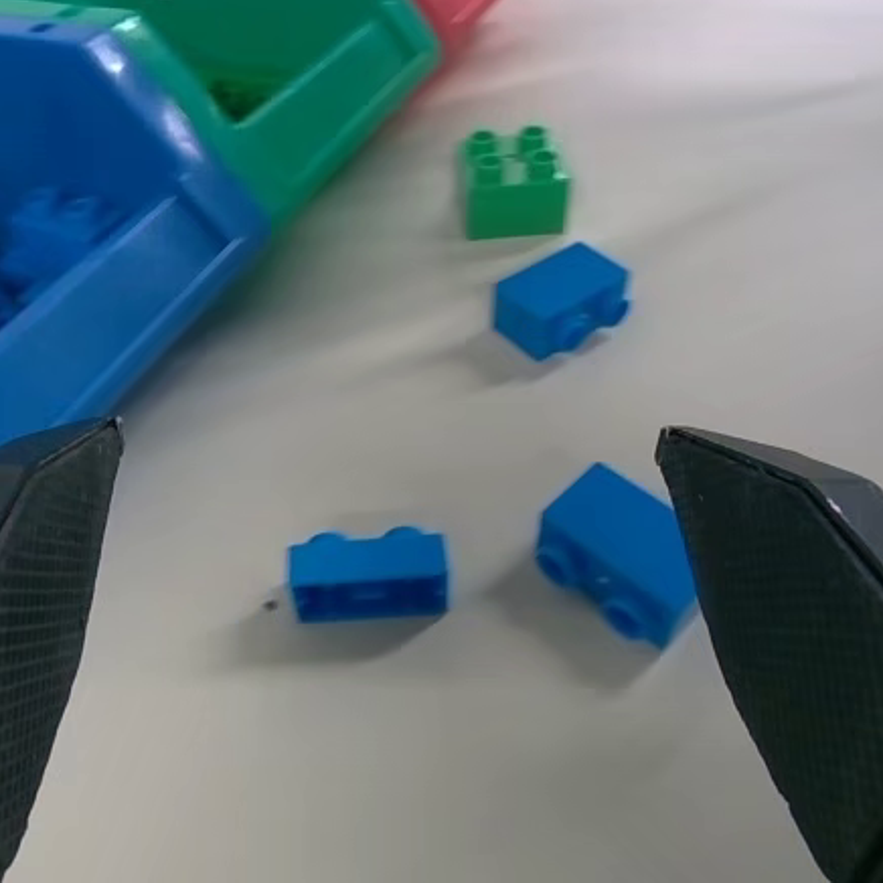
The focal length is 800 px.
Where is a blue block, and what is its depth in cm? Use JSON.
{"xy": [568, 296], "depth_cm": 21.3}
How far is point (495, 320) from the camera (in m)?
0.225
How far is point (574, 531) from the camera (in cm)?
16.0
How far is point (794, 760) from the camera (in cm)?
7.3
